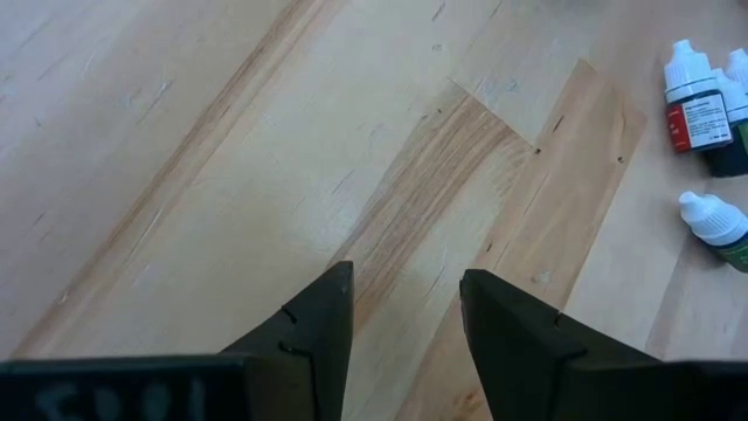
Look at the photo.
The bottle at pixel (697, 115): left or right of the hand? right
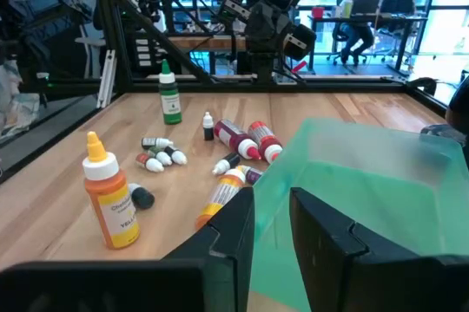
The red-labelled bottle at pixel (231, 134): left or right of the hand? left
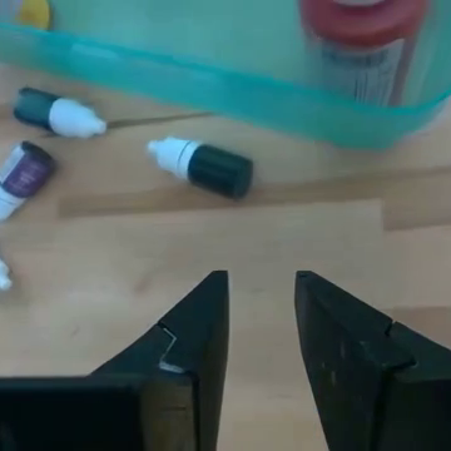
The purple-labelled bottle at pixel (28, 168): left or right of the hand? left
